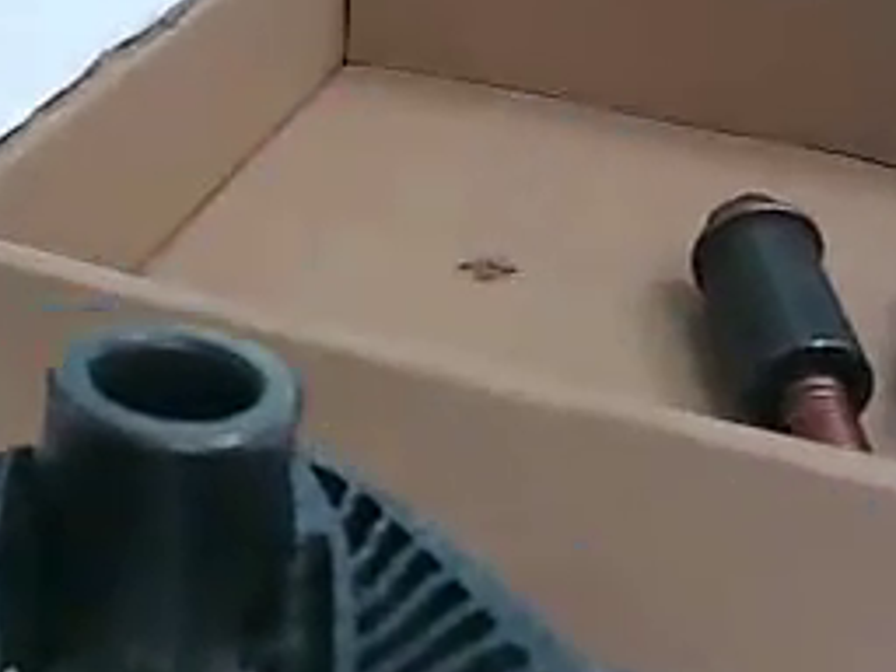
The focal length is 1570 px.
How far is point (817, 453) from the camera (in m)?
0.171
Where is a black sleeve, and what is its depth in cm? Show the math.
Location: (148, 624)
Edge pixels: (17, 574), (293, 593)
Size in pixels = √((293 - 17)² + (593 - 574)²) = 277 px
Actual size ≈ 2.1 cm
Distance = focal length × actual size / size in pixels = 1570 × 2.1 / 277 = 11.9 cm
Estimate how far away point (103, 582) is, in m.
0.116
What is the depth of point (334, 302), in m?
0.271
